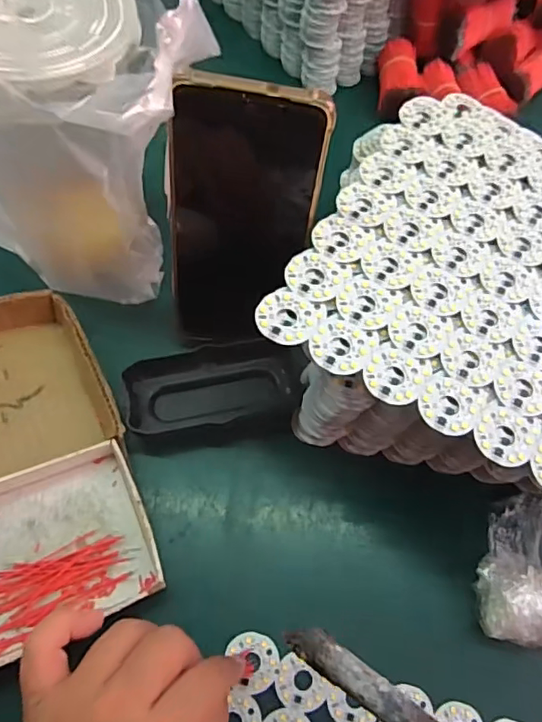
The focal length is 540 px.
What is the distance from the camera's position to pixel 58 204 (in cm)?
31.8

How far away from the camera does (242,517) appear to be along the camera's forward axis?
1.084ft

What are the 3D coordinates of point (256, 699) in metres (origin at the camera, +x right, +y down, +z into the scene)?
(-0.007, 0.185, 0.280)

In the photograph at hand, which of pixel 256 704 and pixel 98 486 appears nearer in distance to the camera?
pixel 256 704

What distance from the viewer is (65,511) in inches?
12.73

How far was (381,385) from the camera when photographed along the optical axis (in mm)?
264

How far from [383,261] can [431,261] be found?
0.094 feet

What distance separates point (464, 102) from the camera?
38.1 cm

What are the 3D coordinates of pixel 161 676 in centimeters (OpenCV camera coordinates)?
(-4.8, 14.2, 23.3)

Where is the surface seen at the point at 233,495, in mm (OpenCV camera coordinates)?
(-22, 86, 337)

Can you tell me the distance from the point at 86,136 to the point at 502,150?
0.834ft

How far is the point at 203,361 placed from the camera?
0.372 m

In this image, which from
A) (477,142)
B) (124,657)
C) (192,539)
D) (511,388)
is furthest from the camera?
(477,142)

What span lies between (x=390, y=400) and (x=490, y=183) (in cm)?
17.1

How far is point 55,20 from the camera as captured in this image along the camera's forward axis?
0.288 m

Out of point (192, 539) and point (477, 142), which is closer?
point (192, 539)

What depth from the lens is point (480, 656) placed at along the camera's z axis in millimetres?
295

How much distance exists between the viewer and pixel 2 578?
29.9 centimetres

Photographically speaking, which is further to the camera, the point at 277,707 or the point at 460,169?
the point at 460,169

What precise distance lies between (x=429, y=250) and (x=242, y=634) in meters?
0.243

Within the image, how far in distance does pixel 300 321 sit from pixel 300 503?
0.126m

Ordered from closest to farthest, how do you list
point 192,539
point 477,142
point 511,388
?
point 511,388 → point 192,539 → point 477,142

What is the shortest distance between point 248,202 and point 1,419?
0.325m
